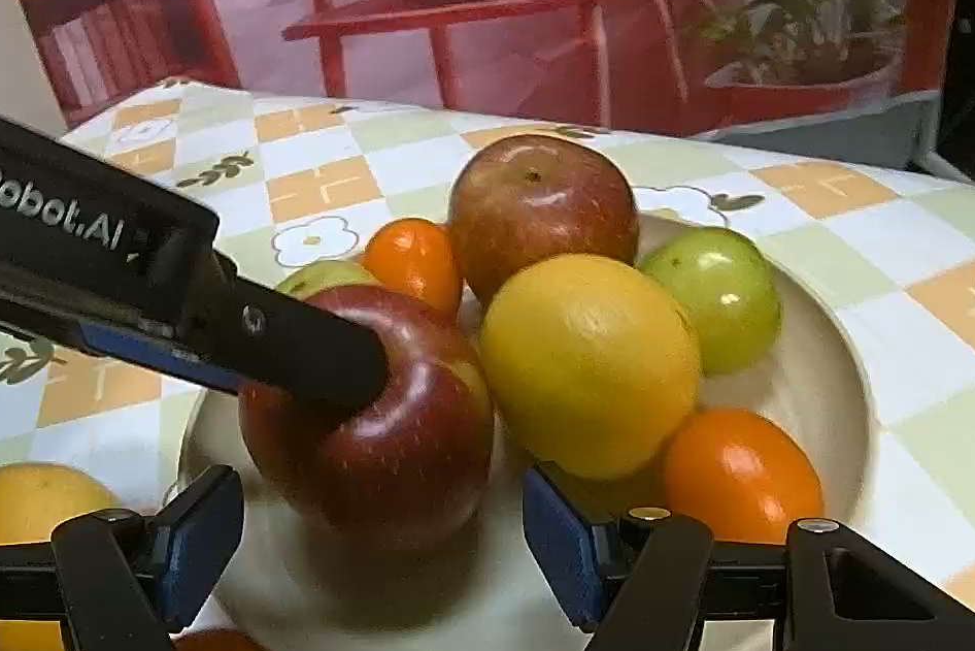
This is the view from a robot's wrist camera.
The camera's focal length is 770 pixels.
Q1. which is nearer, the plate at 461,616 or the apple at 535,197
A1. the plate

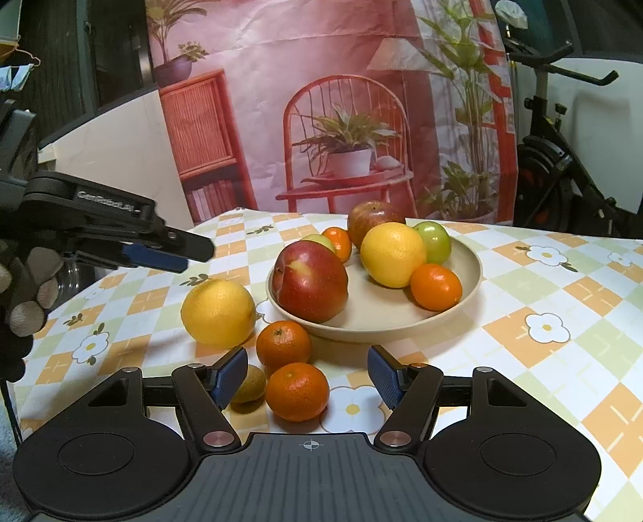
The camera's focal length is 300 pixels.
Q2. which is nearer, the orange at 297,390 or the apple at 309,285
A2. the orange

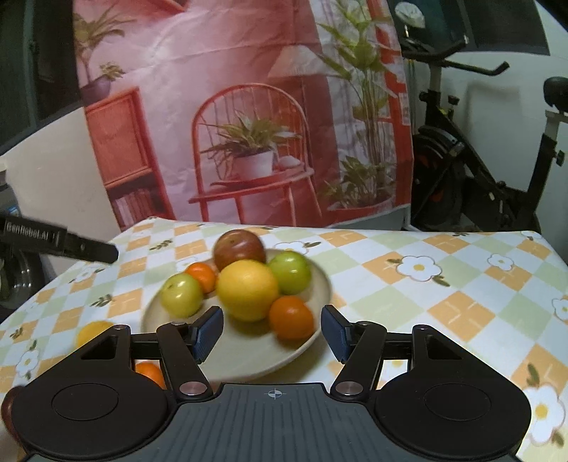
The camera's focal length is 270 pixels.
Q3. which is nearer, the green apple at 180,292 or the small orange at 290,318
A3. the small orange

